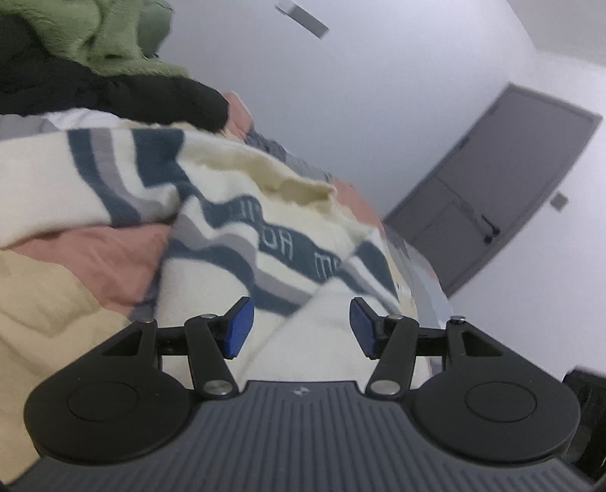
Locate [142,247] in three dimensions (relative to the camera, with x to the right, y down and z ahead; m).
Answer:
(-0.154, 0.010, 0.243)

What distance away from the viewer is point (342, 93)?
5.310 feet

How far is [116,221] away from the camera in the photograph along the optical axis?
232 millimetres

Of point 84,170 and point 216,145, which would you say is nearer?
point 84,170

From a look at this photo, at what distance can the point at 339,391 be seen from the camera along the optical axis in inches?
2.30

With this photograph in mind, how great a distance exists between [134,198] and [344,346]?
29.9 cm

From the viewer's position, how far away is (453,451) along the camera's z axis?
3.7 centimetres

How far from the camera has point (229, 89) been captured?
5.046 ft

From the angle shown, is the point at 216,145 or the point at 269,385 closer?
the point at 269,385

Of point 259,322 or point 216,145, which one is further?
point 216,145

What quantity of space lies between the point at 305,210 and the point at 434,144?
1.72 m

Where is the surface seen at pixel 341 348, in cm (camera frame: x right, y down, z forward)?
(4.7, 13.2, 31.5)

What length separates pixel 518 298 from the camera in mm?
1004

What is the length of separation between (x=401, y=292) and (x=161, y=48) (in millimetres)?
1843

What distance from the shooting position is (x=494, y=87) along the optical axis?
1565mm

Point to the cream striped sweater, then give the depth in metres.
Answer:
(212, 212), 0.333 metres

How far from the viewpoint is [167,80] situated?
1.587 feet

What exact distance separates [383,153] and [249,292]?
1.83m
